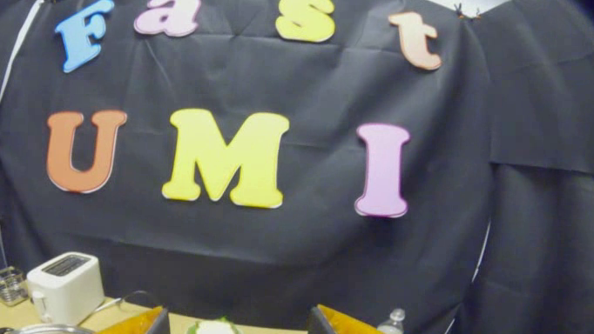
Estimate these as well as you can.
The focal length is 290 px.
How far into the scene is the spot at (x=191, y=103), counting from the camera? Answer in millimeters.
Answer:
795 mm or so.
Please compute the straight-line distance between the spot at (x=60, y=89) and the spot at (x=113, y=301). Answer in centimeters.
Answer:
I get 77.9 cm.
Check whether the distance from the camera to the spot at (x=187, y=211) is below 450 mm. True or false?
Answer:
False
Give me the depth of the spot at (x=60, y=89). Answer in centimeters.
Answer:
62.8 cm from the camera.
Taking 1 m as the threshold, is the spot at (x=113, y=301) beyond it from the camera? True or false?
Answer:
False
